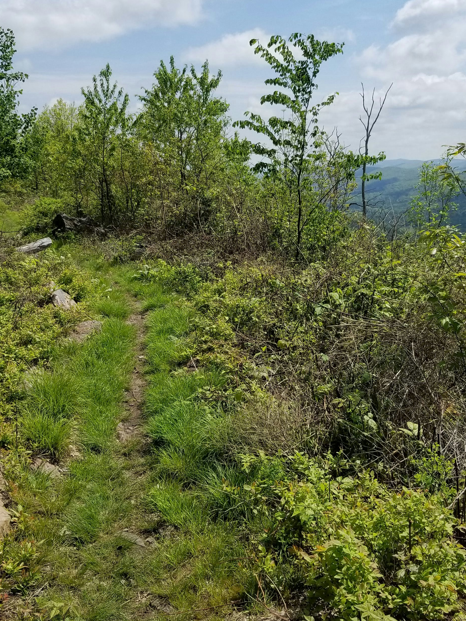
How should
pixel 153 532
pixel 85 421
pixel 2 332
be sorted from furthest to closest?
pixel 2 332 → pixel 85 421 → pixel 153 532

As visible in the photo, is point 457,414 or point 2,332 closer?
point 457,414

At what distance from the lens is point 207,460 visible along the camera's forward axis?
5474mm

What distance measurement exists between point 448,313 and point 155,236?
1288cm

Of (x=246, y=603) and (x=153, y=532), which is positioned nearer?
(x=246, y=603)

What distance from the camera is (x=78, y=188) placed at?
20999 millimetres

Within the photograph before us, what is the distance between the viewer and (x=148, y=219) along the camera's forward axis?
719 inches

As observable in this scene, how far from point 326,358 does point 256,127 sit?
6.88 m

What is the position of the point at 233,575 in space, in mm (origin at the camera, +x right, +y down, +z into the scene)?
(5, 2080, 4115)

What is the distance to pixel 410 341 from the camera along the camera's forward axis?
5375 mm

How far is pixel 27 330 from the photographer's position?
26.3 feet

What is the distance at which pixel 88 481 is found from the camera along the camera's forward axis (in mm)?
5284

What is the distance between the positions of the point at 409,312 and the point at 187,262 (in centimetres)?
806

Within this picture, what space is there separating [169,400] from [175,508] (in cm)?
192

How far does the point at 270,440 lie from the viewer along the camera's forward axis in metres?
5.18

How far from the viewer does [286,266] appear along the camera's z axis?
999 cm

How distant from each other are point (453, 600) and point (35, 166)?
29.9 metres

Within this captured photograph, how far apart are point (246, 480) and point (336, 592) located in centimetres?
179

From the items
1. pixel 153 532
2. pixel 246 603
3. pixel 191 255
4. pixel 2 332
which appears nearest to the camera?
pixel 246 603

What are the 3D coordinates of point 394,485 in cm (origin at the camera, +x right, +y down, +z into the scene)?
(145, 155, 457)

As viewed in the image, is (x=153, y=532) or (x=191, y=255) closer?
(x=153, y=532)

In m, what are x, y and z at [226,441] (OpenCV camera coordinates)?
(-0.07, 1.42, 5.56)

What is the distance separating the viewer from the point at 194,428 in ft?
19.3
